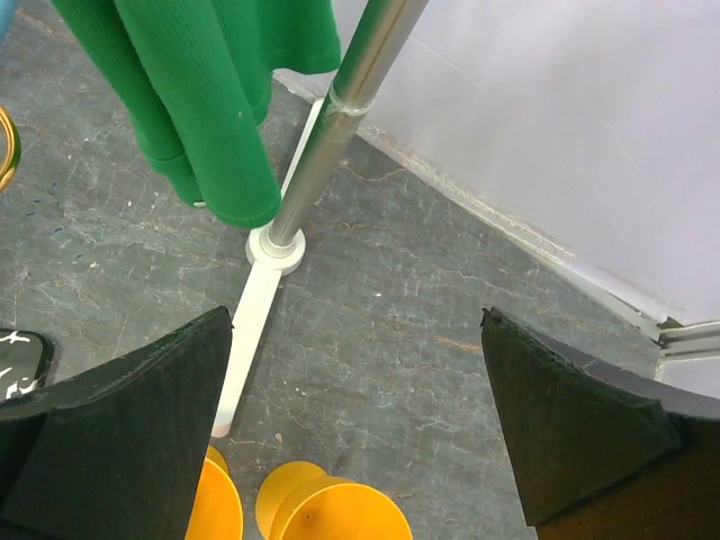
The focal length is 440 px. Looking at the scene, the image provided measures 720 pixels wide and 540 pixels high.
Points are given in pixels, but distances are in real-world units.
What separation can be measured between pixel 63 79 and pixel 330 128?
37.2cm

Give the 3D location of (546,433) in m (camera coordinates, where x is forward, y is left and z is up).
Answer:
(0.100, -0.043, -0.037)

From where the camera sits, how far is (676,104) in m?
0.346

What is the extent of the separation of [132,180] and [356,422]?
0.330 m

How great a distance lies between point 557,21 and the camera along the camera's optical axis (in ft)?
1.092

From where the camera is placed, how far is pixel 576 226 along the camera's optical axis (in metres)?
0.517

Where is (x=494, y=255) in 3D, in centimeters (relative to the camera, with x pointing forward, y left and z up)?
(54.4, -16.7, 1.9)

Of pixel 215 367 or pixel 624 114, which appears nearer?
pixel 215 367

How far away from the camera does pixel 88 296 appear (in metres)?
0.396

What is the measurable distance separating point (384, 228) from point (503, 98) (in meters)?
0.184

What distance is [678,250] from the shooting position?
0.479 meters

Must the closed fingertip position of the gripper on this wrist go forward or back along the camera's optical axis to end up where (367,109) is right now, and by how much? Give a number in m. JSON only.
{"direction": "forward", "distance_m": 0.086}

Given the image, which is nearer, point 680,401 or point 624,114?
point 680,401

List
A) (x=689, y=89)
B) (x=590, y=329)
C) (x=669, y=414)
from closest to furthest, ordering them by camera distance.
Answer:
1. (x=669, y=414)
2. (x=689, y=89)
3. (x=590, y=329)

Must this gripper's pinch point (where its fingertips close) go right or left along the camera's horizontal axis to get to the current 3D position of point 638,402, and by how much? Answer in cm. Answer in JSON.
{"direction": "right", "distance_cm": 4.8}

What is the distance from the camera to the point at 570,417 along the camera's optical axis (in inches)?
3.48

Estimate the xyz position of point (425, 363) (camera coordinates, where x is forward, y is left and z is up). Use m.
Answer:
(0.476, -0.072, -0.100)

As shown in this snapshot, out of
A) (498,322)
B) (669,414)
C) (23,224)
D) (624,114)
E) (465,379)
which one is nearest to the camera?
(669,414)

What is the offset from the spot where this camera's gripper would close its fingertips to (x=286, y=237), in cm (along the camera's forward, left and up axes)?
(25.6, 6.6, 4.8)

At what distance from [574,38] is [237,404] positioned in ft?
1.351

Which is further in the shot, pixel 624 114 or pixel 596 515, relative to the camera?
pixel 624 114

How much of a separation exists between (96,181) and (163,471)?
41.4 cm

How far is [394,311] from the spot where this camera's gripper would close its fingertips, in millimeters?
336

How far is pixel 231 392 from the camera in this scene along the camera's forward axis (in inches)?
15.42

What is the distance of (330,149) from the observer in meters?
0.261

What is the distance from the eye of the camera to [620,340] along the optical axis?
22.32 inches

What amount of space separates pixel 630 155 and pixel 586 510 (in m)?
0.411
